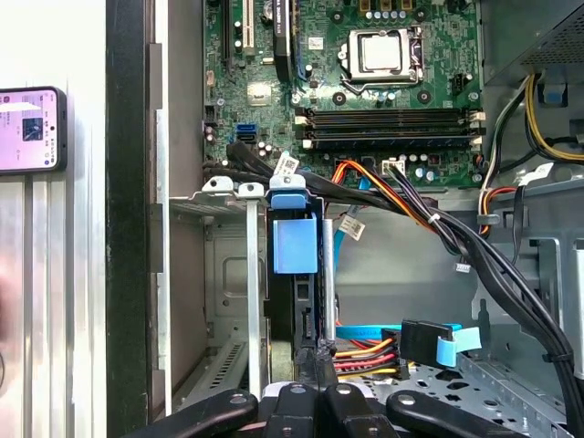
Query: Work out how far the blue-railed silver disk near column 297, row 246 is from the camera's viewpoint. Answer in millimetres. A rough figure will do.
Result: 176
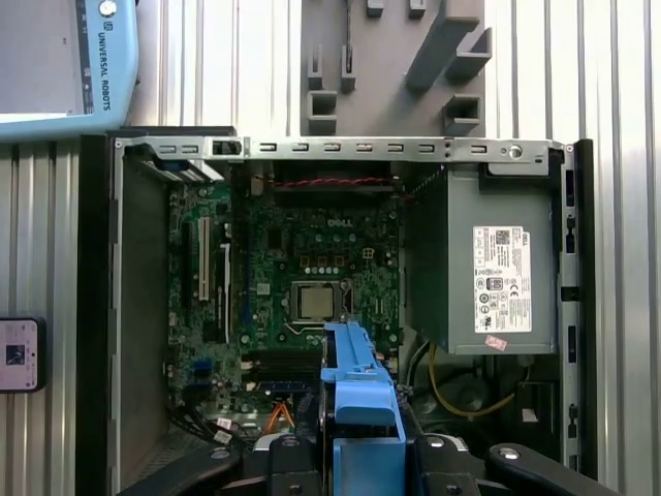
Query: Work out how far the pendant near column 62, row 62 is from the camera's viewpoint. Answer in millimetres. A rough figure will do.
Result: 416
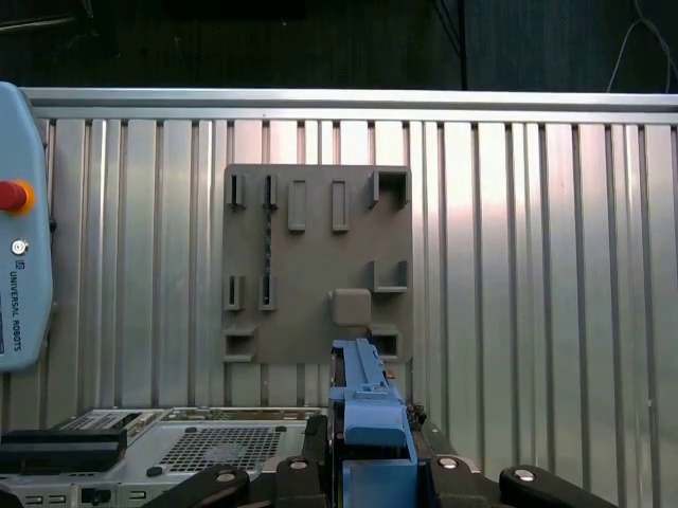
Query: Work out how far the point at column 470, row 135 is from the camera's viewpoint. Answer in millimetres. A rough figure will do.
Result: 480
